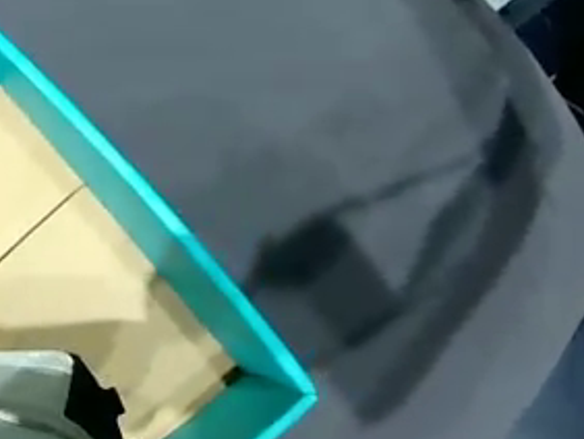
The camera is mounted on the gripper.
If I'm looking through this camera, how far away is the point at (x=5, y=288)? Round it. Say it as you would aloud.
thirty-one centimetres

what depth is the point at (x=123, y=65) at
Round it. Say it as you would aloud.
thirty-nine centimetres

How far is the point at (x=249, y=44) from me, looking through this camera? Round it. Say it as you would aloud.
forty-three centimetres

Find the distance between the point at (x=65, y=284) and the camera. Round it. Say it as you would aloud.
thirty-two centimetres

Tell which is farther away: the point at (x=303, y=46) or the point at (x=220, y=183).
the point at (x=303, y=46)

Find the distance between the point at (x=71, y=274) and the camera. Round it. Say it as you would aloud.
thirty-three centimetres

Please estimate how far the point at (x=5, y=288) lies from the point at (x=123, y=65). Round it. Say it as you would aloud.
twenty-four centimetres

